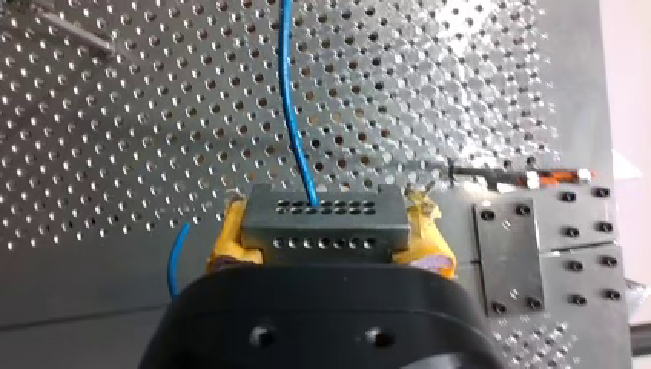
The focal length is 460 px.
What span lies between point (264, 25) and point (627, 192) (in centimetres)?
35.1

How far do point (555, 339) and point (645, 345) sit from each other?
0.11m

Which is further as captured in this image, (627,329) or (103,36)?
(627,329)

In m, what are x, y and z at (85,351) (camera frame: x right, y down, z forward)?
(-0.209, 0.142, 0.404)

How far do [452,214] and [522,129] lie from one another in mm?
93

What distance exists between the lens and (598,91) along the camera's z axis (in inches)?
15.33

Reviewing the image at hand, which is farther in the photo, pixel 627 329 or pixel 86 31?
pixel 627 329

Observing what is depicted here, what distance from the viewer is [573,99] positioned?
39.0 cm

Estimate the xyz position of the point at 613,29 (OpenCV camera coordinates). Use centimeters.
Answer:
(25.1, -13.8, 39.9)

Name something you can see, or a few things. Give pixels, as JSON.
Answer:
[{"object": "blue cable", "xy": [292, 116]}, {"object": "connector", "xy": [326, 208]}]

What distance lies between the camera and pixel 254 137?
0.39 meters

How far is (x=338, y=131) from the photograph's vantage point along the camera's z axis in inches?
15.35

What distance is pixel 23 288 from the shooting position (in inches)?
15.70

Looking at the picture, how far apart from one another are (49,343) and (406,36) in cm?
40.5

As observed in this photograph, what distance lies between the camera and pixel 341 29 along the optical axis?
15.05 inches

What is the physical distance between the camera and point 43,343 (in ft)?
1.32

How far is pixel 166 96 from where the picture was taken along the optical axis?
0.39 metres
